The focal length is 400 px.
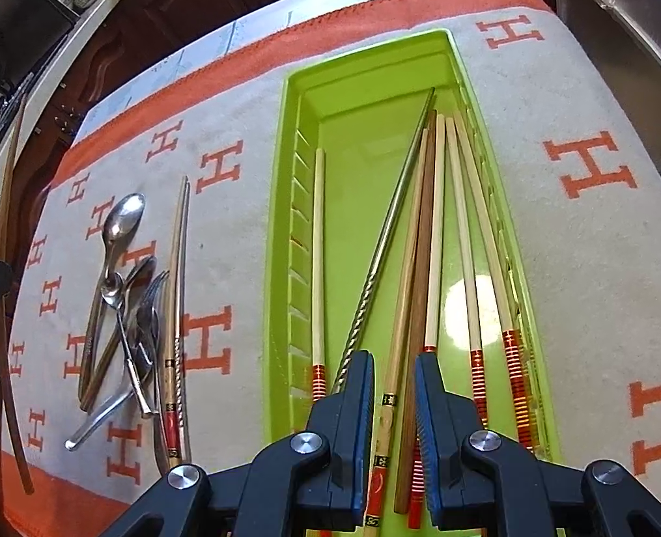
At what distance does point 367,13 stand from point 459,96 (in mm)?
189

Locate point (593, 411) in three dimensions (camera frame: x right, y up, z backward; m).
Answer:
(0.118, -0.067, -0.146)

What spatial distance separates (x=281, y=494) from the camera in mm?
65

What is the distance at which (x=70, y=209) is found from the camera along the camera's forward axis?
43.7 cm

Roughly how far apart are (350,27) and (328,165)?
181mm

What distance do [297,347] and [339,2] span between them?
0.391 meters

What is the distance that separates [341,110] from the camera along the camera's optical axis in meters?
0.282

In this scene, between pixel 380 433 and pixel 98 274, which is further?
pixel 98 274

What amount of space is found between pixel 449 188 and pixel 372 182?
0.163ft

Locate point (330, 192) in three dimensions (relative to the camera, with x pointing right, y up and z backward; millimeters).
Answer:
(-1, 49, -257)

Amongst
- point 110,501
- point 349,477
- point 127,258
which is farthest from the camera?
point 127,258

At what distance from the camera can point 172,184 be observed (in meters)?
0.343

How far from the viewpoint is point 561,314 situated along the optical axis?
170mm

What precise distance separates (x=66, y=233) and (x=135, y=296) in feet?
0.688

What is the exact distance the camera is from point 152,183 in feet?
1.183

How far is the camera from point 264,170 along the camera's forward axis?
295mm

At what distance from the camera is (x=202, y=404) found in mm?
237

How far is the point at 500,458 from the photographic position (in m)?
0.068

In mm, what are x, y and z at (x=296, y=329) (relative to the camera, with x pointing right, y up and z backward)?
(-17, -31, -200)

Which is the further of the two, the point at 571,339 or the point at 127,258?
the point at 127,258

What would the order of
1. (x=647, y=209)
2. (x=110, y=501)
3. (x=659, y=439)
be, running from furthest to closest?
1. (x=110, y=501)
2. (x=647, y=209)
3. (x=659, y=439)

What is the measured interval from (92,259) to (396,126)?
1.051ft

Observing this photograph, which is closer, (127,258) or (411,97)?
(411,97)
